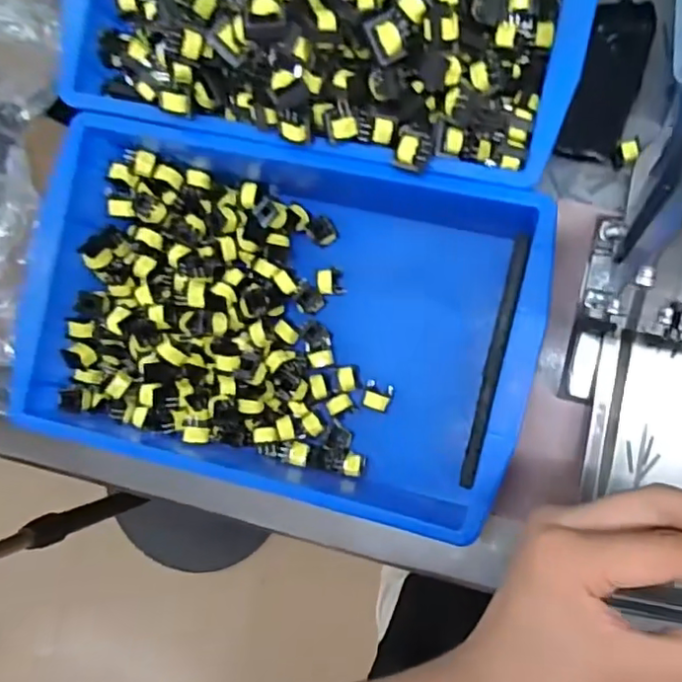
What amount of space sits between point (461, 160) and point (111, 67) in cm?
28.0

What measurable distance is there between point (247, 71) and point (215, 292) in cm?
15.5

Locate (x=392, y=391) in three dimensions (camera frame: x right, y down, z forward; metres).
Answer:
(0.044, 0.042, 0.479)

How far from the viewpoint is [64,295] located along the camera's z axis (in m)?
0.50

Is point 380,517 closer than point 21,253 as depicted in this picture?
Yes

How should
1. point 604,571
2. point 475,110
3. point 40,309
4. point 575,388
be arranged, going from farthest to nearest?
1. point 40,309
2. point 575,388
3. point 475,110
4. point 604,571

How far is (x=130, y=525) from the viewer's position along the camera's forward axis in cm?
132.3

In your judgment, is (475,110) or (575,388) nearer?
(475,110)

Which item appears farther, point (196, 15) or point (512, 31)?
point (196, 15)

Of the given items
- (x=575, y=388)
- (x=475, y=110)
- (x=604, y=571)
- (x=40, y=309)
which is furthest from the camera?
(x=40, y=309)

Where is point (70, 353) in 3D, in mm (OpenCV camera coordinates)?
(-204, 14, 512)

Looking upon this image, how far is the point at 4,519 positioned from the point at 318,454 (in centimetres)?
72.7

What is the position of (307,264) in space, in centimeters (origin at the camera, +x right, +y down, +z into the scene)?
(-2.2, -5.9, 50.7)

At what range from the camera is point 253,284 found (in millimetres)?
509

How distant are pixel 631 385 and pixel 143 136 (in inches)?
16.06

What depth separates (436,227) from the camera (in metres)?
0.48

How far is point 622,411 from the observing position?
41.9 centimetres

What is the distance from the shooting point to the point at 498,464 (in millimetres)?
371

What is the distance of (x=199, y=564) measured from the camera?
131.4 cm

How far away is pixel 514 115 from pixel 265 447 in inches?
11.65

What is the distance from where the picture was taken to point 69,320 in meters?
0.50

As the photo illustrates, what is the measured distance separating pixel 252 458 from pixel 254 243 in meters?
0.17

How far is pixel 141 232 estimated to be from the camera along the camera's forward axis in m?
0.51
